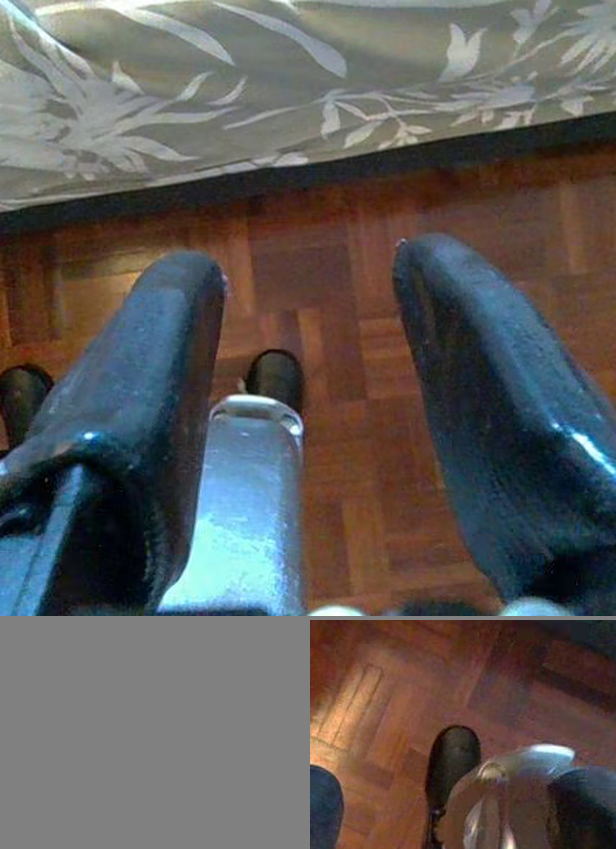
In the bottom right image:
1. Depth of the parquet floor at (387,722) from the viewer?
0.633 m
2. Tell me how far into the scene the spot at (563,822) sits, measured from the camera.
0.097 m
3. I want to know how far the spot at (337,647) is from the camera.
0.620 m
